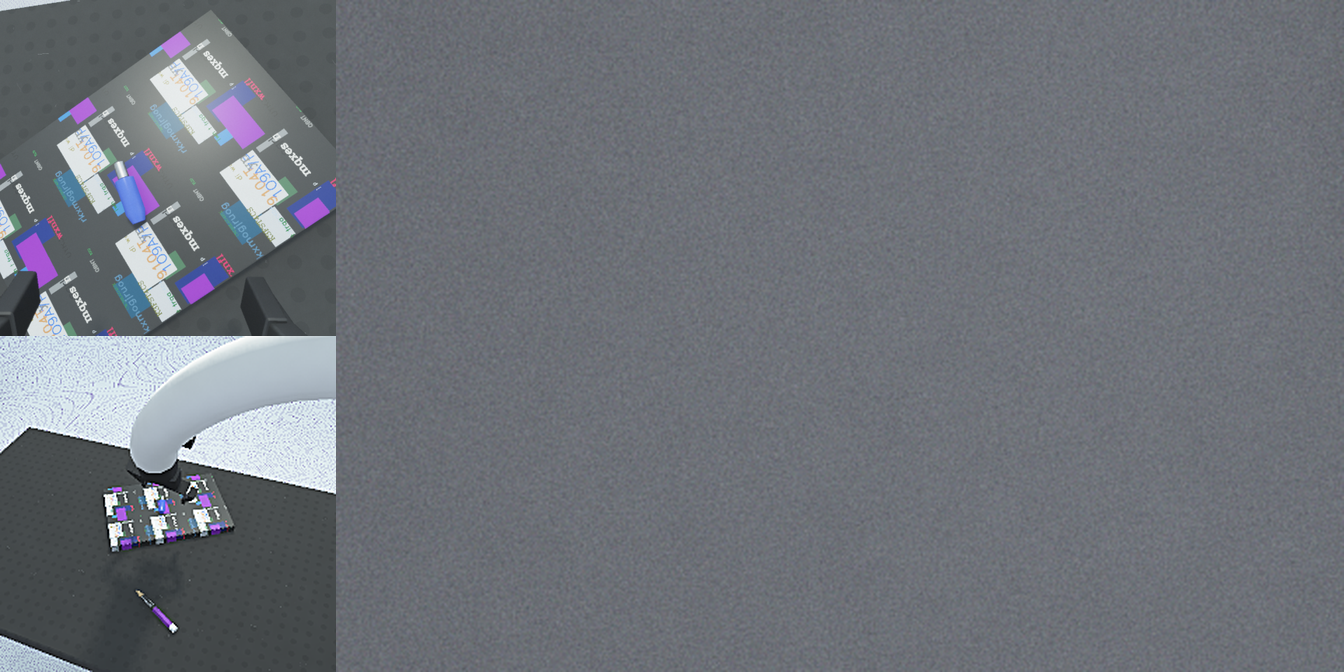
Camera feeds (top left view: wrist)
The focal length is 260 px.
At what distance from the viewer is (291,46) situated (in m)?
0.213

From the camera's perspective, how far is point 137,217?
17.4cm

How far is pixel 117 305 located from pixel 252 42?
0.737 ft

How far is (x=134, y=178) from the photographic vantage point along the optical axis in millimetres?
191

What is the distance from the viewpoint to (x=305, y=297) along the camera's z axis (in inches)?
7.19

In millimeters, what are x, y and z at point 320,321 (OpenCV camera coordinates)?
(100, 101, 180)

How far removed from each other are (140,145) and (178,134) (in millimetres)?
29

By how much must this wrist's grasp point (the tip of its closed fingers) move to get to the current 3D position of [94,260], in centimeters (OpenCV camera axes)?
(-4.3, 2.1, 8.9)

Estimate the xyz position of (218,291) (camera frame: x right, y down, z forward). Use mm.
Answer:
(35, 88, 188)

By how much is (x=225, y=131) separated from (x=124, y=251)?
112 millimetres

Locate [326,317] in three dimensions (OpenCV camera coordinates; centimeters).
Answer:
(10.4, 9.8, 18.0)

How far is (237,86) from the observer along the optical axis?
0.641 feet

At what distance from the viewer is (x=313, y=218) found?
0.176 metres

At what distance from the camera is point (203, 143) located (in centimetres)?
19.1

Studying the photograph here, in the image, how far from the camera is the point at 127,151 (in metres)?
0.195

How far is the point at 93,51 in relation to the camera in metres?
0.230

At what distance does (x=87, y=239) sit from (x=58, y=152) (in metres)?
0.071

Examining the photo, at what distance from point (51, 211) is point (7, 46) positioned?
17.0cm

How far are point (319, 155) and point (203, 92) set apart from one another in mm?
90
